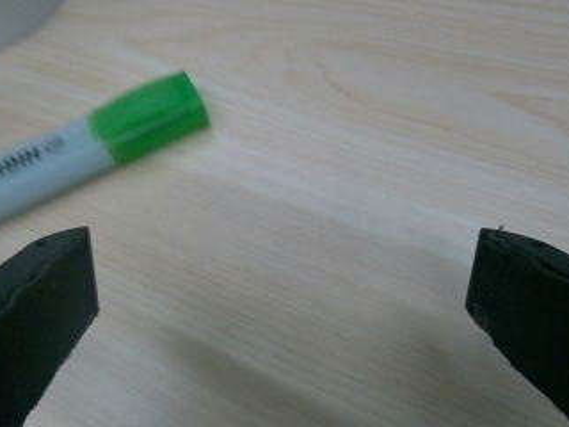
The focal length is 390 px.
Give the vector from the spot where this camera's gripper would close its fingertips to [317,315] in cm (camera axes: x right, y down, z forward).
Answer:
(1.2, 2.4, 0.5)

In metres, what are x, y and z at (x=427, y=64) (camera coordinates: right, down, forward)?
(0.056, -0.059, 0.159)

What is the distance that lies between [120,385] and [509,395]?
10.8 cm

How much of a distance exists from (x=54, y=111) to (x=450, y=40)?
17.1 centimetres

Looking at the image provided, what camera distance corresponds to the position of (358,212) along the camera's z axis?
0.434 feet

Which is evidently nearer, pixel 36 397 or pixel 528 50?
pixel 36 397

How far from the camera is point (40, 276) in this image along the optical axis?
0.199ft

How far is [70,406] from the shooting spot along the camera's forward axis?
0.11 m

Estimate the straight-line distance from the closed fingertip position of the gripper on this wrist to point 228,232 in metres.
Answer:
0.03

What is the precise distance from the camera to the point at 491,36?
0.536 feet

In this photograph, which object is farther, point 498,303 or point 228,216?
point 228,216

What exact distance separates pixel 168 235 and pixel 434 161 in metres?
0.10

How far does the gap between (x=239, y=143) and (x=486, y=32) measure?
0.11 metres

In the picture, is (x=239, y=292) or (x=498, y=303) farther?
(x=239, y=292)

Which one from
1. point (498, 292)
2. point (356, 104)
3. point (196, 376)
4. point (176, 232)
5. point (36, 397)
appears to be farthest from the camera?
point (356, 104)

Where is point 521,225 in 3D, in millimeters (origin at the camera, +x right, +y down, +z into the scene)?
(73, 4, 127)

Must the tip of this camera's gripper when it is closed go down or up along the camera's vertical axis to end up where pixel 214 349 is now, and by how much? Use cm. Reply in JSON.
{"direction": "down", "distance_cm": 3.4}

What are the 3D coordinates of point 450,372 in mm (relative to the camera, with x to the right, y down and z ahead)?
(45, 43, 109)

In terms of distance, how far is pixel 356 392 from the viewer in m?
0.11

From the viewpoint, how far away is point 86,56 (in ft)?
0.58

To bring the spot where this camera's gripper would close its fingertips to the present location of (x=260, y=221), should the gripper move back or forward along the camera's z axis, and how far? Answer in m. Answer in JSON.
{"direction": "forward", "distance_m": 0.020}

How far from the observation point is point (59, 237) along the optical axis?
7.3 cm

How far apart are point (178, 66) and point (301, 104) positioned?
0.196 ft

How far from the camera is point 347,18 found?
0.17m

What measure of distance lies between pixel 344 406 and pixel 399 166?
8.0 centimetres

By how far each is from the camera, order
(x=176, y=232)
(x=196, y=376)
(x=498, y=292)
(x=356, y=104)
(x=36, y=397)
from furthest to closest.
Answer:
(x=356, y=104), (x=176, y=232), (x=196, y=376), (x=498, y=292), (x=36, y=397)

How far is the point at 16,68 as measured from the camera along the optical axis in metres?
0.18
